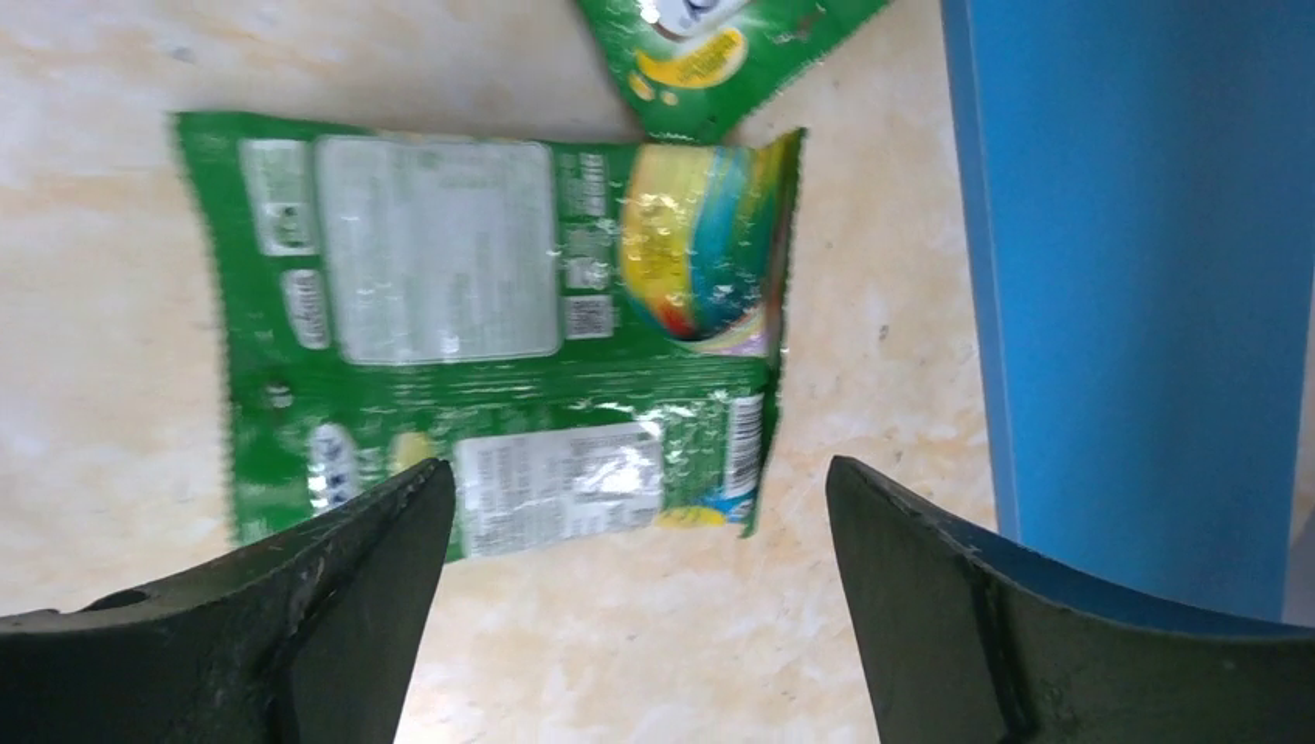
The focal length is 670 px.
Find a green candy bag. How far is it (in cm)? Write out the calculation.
Position in the image: (504, 301)
Edges: (225, 331), (780, 351)
Size in pixels = √((780 - 225)² + (351 - 331)²) = 555 px
Actual size ≈ 15.7 cm
Distance from the camera = focal length · actual size / size in pixels = 670 · 15.7 / 555 = 19.0 cm
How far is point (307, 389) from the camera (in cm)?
18.0
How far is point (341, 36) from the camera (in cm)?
17.6
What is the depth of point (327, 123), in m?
0.170
